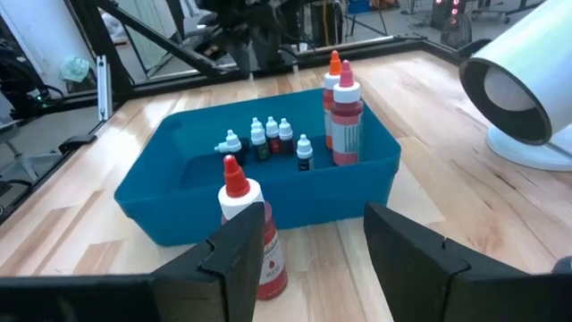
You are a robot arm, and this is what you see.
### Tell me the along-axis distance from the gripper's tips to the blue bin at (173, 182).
236 mm

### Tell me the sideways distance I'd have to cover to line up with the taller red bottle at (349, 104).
right 53 mm

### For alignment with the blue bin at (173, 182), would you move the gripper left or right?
left

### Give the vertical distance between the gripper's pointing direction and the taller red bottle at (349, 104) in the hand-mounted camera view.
up 7 mm

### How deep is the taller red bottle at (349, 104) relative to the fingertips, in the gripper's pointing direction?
205 mm

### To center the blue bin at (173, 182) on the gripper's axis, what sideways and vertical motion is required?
left 153 mm, down 95 mm

